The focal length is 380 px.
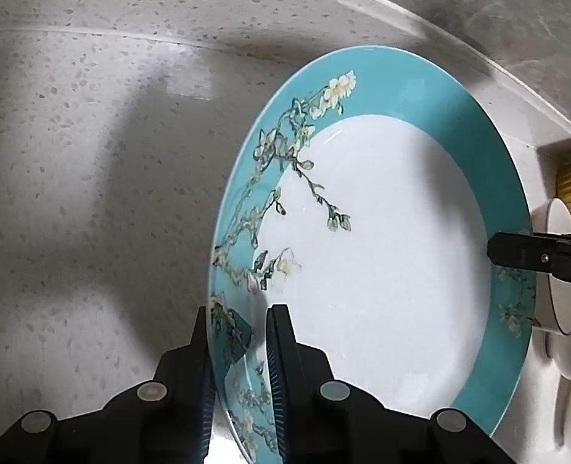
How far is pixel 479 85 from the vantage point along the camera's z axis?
0.317 metres

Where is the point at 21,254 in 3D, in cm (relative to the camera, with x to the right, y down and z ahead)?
(-12.9, 1.1, 15.4)

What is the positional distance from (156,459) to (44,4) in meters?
0.223

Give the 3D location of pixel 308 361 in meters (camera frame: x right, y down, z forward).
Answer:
(0.006, 0.034, 0.097)

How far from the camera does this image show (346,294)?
0.181 m

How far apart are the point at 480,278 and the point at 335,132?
14.9 cm

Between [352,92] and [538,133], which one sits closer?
[352,92]

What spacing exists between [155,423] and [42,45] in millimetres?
213

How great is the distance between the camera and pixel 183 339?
0.623 feet

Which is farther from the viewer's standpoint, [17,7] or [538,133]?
[538,133]

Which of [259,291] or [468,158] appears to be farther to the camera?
[468,158]

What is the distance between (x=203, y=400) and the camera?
0.082 meters

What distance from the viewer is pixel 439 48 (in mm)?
259

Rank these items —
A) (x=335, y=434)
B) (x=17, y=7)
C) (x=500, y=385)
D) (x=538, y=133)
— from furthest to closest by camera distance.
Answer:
(x=538, y=133) > (x=500, y=385) > (x=17, y=7) > (x=335, y=434)

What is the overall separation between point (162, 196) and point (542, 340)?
0.489 meters

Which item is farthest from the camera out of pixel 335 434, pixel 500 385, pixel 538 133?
pixel 538 133

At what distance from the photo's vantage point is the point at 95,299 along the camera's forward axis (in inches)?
6.70

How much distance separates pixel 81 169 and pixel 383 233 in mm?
163

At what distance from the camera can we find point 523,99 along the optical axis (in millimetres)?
348

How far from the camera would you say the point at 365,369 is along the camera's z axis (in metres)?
0.178

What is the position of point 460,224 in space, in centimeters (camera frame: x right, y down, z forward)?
(11.8, -0.5, 23.7)

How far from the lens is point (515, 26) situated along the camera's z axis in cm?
24.7

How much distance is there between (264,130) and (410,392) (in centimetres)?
16.0
